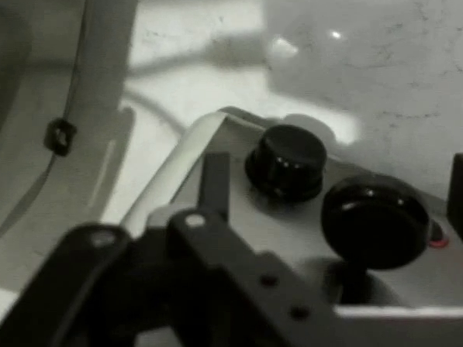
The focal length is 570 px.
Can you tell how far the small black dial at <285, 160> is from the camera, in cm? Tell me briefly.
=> The z-distance from the camera to the small black dial at <285, 160> is 19.5 cm.
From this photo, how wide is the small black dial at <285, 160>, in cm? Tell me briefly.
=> The small black dial at <285, 160> has a width of 2.6 cm.
